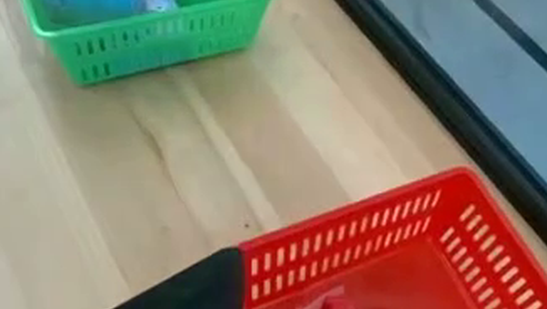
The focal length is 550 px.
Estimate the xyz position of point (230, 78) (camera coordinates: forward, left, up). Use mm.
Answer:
(400, 29, 54)

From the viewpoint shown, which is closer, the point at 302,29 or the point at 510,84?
the point at 302,29

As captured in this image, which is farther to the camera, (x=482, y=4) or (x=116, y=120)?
(x=482, y=4)

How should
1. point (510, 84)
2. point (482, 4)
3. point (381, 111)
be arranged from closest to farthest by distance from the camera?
point (381, 111), point (510, 84), point (482, 4)

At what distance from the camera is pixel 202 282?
8.9 centimetres

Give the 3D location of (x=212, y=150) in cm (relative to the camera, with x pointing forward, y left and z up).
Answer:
(36.2, 3.8, 0.2)

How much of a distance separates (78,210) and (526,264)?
0.250 meters

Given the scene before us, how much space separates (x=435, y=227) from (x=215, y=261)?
0.250 m

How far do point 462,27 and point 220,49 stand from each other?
5.201 ft

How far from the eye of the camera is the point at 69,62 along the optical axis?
0.355 metres

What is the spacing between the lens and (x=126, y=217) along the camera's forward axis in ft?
1.075

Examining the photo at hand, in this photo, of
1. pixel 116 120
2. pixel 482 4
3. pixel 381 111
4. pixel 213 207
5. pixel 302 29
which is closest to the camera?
pixel 213 207

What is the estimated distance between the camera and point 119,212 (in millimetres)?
330

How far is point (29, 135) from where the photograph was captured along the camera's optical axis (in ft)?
1.169

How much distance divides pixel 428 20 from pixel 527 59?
14.09 inches

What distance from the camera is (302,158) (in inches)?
14.31

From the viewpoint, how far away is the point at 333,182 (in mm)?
354

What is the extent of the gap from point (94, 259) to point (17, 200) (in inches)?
2.30

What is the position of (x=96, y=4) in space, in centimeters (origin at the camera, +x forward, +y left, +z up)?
(35.1, 10.4, 9.0)

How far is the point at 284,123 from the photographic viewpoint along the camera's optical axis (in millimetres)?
380

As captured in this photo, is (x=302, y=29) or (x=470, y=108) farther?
(x=302, y=29)

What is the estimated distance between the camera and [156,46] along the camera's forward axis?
0.372m

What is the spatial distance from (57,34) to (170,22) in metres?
0.064
